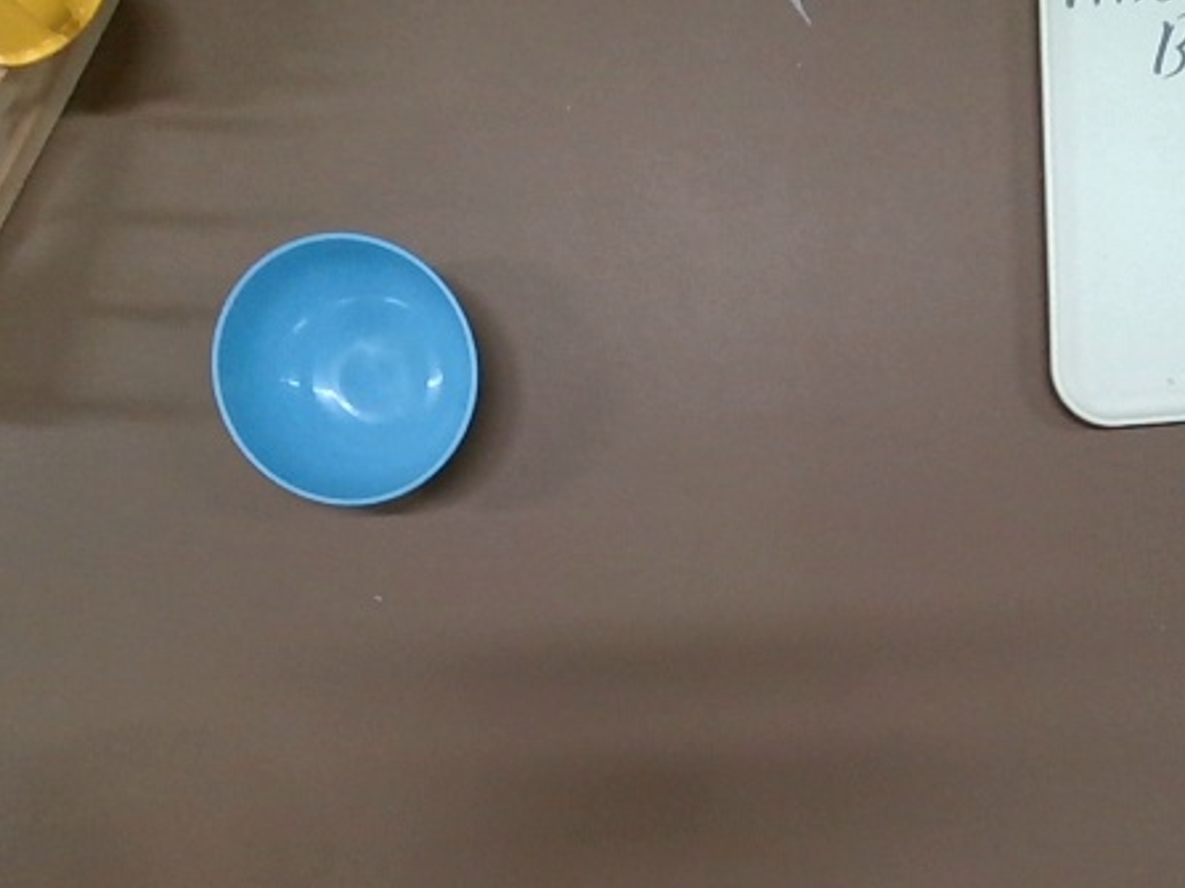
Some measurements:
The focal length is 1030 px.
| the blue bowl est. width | 13.6 cm. |
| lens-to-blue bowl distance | 55.5 cm. |
